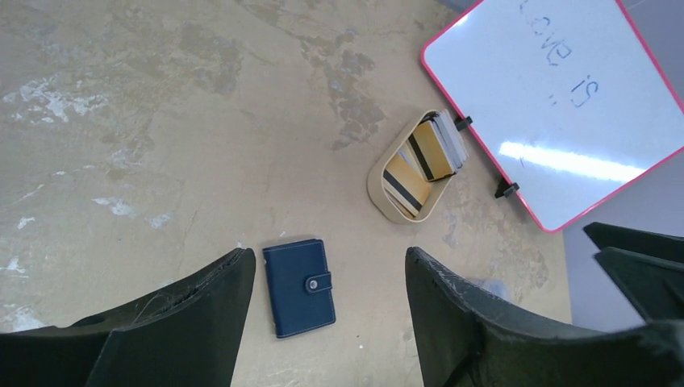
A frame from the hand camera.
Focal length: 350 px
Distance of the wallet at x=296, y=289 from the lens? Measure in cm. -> 40.9 centimetres.
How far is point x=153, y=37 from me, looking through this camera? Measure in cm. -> 38.8 centimetres.
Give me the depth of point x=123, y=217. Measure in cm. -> 34.6 centimetres.
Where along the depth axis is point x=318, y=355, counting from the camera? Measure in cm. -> 42.8 centimetres.
